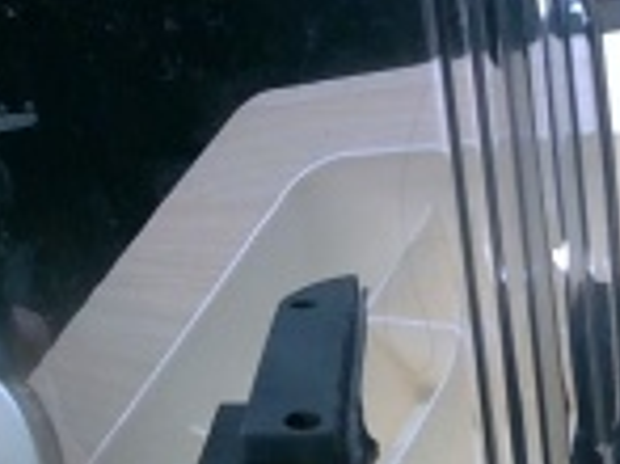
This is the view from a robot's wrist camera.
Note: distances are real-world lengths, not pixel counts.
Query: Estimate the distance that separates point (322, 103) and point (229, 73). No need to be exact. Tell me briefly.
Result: Roughly 2cm.
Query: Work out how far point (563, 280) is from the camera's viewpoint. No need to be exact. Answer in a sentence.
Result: Point (563, 280) sits about 9cm away.
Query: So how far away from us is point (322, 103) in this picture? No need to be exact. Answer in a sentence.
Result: It's 16cm away.
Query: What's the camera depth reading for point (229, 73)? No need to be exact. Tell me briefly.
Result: Looks like 17cm.
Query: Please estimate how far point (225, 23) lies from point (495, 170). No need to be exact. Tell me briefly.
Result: Best guess: 10cm.
